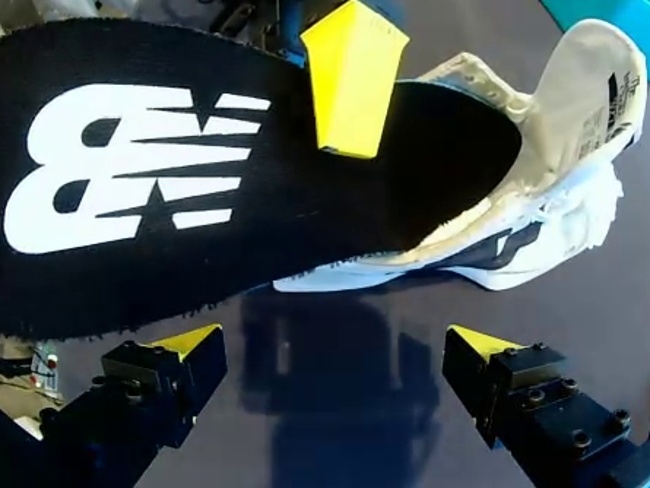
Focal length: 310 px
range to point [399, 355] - 19.9 centimetres
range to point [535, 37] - 25.1 centimetres
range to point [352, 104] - 6.6 centimetres
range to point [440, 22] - 25.8 centimetres
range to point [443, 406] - 18.8 centimetres
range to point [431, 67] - 24.5 centimetres
